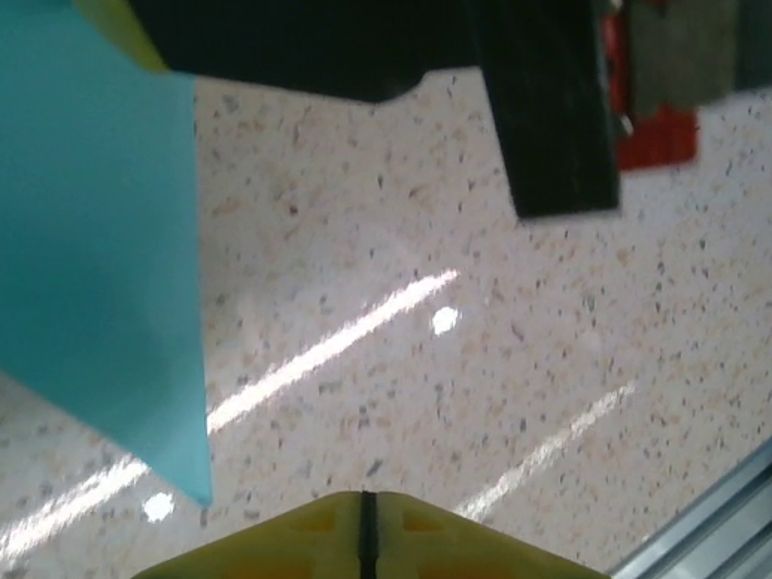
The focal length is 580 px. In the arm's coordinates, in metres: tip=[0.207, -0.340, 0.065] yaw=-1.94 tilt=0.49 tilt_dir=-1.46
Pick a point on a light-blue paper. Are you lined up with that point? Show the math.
Light-blue paper: pixel (40, 227)
Going straight down, the gripper lands at: (276, 400)
Gap right in the image ~ -0.045 m
Gap up in the image ~ 0.045 m
Image right, in the arm's axes = (cos(yaw), sin(yaw)) = (cos(-1.94), sin(-1.94)) = (-0.361, -0.933)
Image up, in the arm's axes = (-sin(yaw), cos(yaw)) = (0.933, -0.361)
Move = gap right * image right + gap up * image up = -0.045 * (-0.361, -0.933) + 0.045 * (0.933, -0.361) = (0.058, 0.026) m
New position = tip + move = (0.207, -0.340) + (0.058, 0.026) = (0.265, -0.314) m
Distance to move = sqrt(0.058**2 + 0.026**2) = 0.064 m
Lined up (within 0.02 m)? 0.064 >= 0.02, so no
